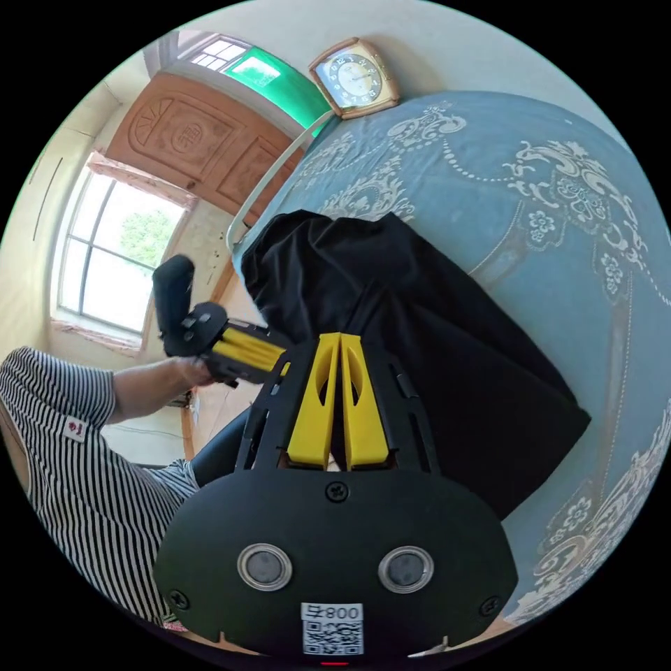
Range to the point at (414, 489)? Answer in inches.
Approximately 1.7 inches.
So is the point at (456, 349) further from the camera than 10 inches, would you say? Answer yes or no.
no
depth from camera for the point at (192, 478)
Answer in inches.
It's 10.2 inches away.
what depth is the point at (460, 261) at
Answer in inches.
I'd say 7.1 inches.
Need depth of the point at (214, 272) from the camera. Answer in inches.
The depth is 85.2 inches.
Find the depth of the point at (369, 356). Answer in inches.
Its depth is about 4.0 inches.
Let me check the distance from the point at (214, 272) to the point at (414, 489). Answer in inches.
Estimated: 110.4 inches.
